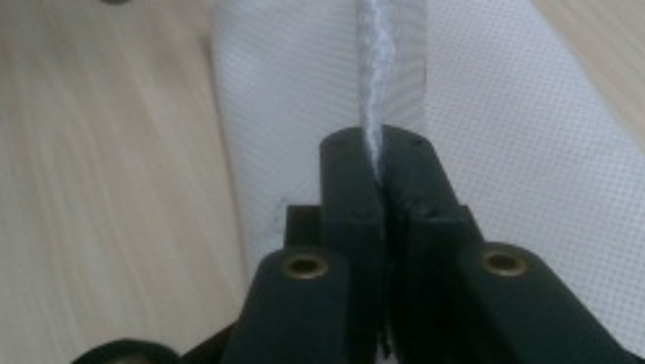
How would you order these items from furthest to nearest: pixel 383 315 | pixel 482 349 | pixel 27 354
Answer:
pixel 27 354 > pixel 383 315 > pixel 482 349

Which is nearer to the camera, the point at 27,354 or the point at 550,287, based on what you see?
the point at 550,287

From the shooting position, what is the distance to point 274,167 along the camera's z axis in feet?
0.897

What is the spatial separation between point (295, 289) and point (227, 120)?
0.223 m

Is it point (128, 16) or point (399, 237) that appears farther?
point (128, 16)

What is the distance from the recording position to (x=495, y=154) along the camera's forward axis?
285 mm

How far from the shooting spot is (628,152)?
0.954ft

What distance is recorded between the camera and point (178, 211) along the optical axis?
26.1 cm

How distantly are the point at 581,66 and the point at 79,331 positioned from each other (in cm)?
28.6

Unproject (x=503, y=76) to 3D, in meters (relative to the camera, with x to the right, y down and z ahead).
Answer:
(0.099, -0.058, 0.305)

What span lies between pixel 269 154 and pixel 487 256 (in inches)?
8.23

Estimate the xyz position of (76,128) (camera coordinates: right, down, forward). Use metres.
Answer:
(-0.121, -0.026, 0.275)

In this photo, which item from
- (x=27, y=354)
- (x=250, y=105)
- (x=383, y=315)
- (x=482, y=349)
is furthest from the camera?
(x=250, y=105)

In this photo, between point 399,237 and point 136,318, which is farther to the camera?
point 136,318

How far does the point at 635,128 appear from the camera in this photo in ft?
0.981

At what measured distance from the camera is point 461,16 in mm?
321

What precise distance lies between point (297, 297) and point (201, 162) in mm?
214

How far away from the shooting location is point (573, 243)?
0.878 ft

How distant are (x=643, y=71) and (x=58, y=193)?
12.44 inches

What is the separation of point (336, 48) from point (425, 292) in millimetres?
243

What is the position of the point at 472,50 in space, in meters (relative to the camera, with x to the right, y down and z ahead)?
(0.084, -0.074, 0.311)

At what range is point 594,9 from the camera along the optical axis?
332mm

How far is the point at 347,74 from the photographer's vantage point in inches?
11.79
